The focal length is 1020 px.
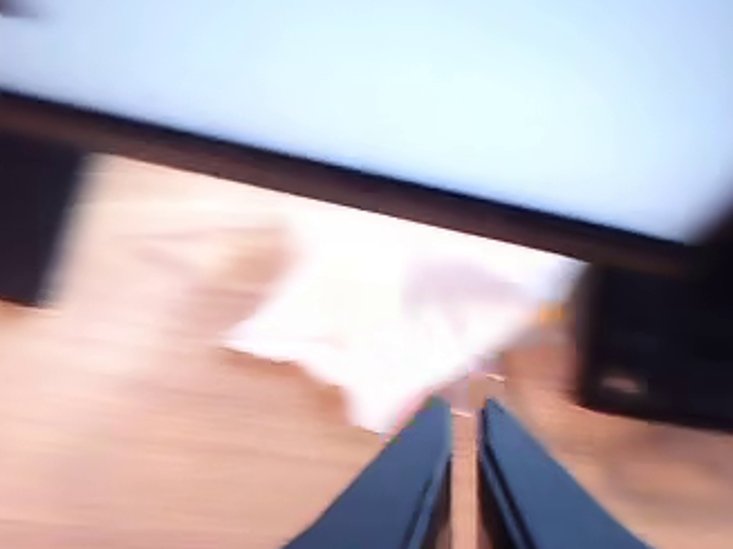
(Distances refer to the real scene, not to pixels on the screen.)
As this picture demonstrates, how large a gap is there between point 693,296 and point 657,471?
0.065 meters

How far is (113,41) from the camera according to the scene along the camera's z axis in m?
0.217

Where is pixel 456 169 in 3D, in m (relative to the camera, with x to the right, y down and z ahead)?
(0.021, -0.025, 0.241)

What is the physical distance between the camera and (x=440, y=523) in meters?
0.110

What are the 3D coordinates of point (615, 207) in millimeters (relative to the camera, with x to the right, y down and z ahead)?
(60, -16, 243)

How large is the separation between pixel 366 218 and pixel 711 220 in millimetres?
133

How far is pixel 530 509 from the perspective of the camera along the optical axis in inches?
3.90

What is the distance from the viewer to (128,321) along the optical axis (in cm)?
36.9

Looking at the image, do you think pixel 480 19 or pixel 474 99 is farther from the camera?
pixel 474 99

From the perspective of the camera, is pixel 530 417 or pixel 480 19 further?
pixel 530 417

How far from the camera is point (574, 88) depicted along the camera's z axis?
19.4 cm

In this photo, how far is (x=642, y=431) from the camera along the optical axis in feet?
1.200

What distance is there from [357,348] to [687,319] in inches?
4.53

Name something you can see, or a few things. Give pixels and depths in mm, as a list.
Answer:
- wooden table (10,415): 362 mm

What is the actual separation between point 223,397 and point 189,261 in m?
0.051

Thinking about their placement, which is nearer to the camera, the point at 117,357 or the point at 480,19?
the point at 480,19

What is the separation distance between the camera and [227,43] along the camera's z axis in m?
0.208

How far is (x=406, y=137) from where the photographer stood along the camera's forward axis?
0.759 ft
